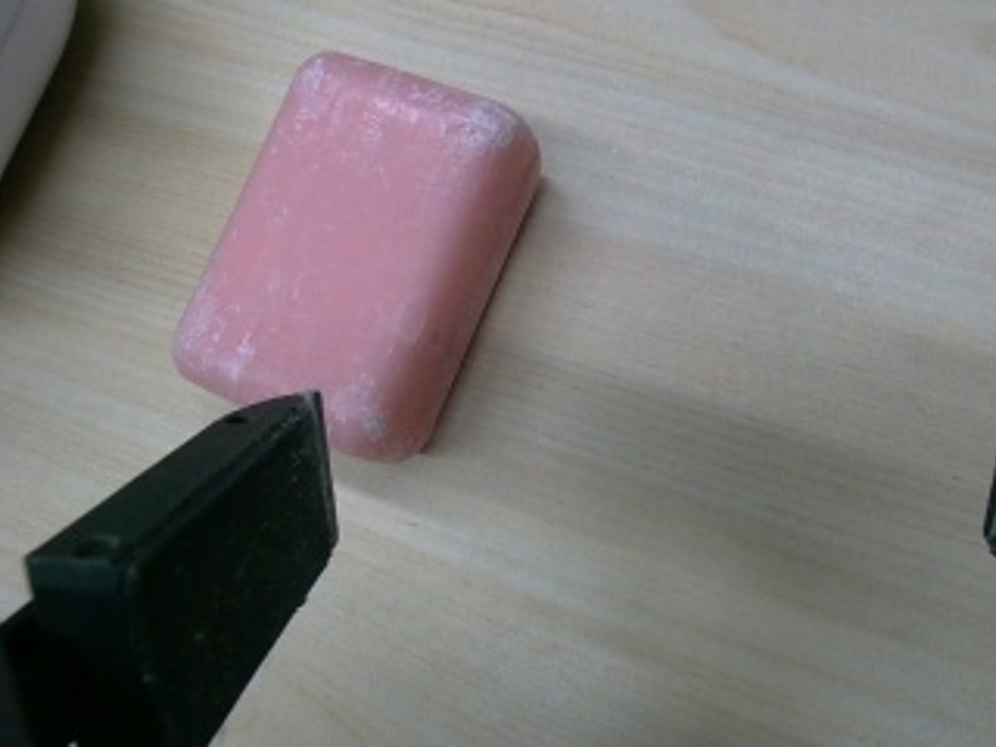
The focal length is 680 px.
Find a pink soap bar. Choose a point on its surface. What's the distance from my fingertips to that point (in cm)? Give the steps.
Where the fingertips would meet: at (653, 412), depth ≈ 11.2 cm
Pink soap bar: at (337, 303), depth ≈ 13.2 cm
Ahead = object depth − fingertip depth = 13.2 − 11.2 = 2.0 cm
Right of the fingertips ≈ -6.0 cm
Down from the fingertips ≈ -2.0 cm
Distance = √(ahead² + right² + down²) = √(2.0² + (-6.0)² + (-2.0)²) = 6.6 cm
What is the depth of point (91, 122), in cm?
18.4
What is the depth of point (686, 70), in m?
0.157
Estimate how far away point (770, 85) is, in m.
0.153
